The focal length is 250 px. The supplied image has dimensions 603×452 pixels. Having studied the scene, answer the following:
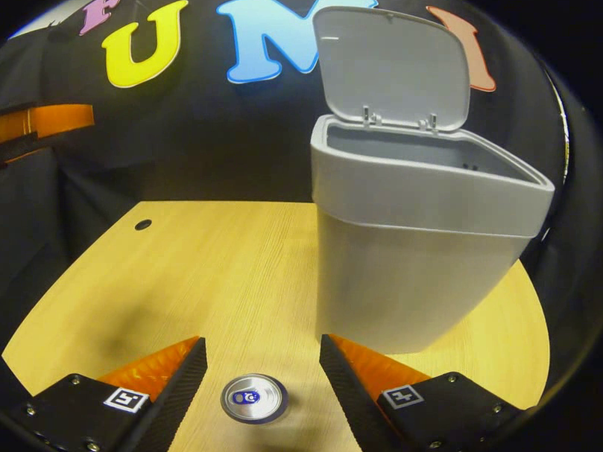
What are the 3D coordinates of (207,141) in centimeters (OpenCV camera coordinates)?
(-21.8, -23.9, 51.0)

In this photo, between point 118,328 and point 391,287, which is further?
point 118,328

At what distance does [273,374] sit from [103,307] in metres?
0.364

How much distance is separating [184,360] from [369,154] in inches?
12.59

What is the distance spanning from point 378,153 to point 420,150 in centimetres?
6.1

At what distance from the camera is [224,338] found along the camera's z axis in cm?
30.0

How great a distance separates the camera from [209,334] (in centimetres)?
30.3

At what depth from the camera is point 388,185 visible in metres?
0.139

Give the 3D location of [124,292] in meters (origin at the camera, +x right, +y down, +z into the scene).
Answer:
(-0.349, 0.149, 0.359)

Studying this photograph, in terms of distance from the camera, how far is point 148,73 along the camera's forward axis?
36.4cm

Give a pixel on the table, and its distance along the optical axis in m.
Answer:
(200, 278), 0.402 m

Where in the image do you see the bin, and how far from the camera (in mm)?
(416,263), 176 mm

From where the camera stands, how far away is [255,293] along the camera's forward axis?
376 mm

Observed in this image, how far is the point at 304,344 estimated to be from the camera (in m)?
0.295

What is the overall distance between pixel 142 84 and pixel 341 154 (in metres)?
0.599

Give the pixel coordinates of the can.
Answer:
(254, 398)

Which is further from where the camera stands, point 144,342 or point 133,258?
point 133,258

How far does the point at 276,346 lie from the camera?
11.51 inches

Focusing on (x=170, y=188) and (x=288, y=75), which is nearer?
(x=288, y=75)

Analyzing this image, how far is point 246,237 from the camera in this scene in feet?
1.651
